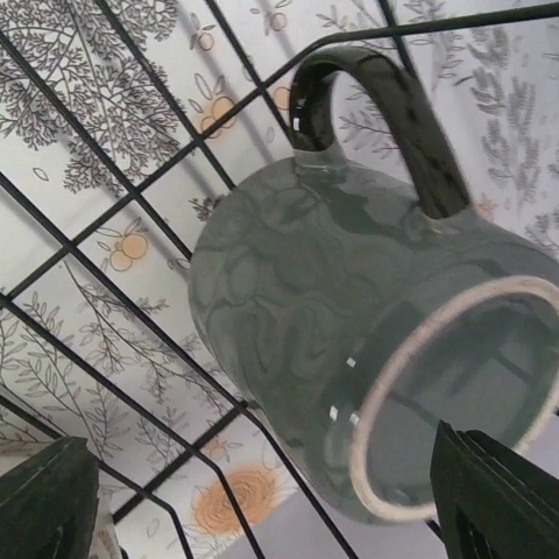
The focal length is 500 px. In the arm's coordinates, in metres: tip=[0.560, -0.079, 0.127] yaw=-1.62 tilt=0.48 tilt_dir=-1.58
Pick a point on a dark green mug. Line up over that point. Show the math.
Dark green mug: pixel (384, 313)
Going straight down, the gripper lands at: (137, 262)
Gap right in the image ≈ 0.031 m
Gap up in the image ≈ 0.020 m, ignoring height (the point only appears below the landing spot because of the viewpoint)
Image right, in the arm's axes = (cos(yaw), sin(yaw)) = (cos(-1.62), sin(-1.62)) = (-0.049, -0.999)
Image up, in the arm's axes = (-sin(yaw), cos(yaw)) = (0.999, -0.049)
Move = gap right · image right + gap up · image up = 0.031 · (-0.049, -0.999) + 0.020 · (0.999, -0.049) = (0.018, -0.032) m
New position = tip + move = (0.560, -0.079) + (0.018, -0.032) = (0.578, -0.111) m
Length of the move = √(0.018² + (-0.032)²) = 0.037 m
Lined up to begin with (within 0.02 m)? 0.037 ≥ 0.02, so no
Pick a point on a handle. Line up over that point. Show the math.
Handle: pixel (395, 90)
Going straight down, the gripper lands at: (137, 262)
Gap right in the image ≈ 0.047 m
Gap up in the image ≈ 0.062 m
Image right, in the arm's axes = (cos(yaw), sin(yaw)) = (cos(-1.62), sin(-1.62)) = (-0.049, -0.999)
Image up, in the arm's axes = (-sin(yaw), cos(yaw)) = (0.999, -0.049)
Move = gap right · image right + gap up · image up = 0.047 · (-0.049, -0.999) + 0.062 · (0.999, -0.049) = (0.060, -0.050) m
New position = tip + move = (0.560, -0.079) + (0.060, -0.050) = (0.620, -0.129) m
Length of the move = √(0.060² + (-0.050)²) = 0.078 m
Lined up to begin with (within 0.02 m)? 0.078 ≥ 0.02, so no
